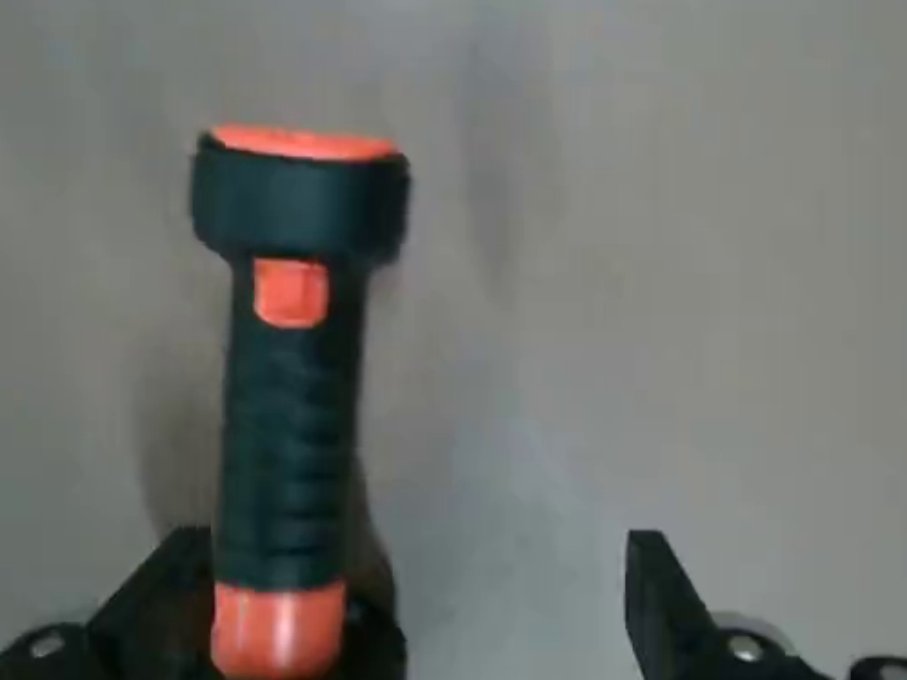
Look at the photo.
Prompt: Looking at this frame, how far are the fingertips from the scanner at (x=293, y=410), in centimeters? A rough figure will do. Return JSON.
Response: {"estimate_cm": 4}

